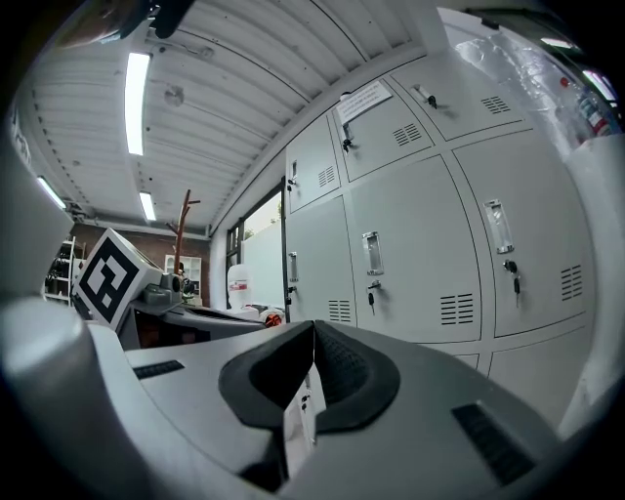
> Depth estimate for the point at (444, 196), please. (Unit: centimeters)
25.1 centimeters
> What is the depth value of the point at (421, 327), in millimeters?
257 millimeters
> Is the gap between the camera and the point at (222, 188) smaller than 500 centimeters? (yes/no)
yes
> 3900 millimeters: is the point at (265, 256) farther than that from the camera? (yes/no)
no
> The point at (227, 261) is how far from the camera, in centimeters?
359.0 centimeters
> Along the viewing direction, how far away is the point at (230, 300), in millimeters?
1405 millimeters
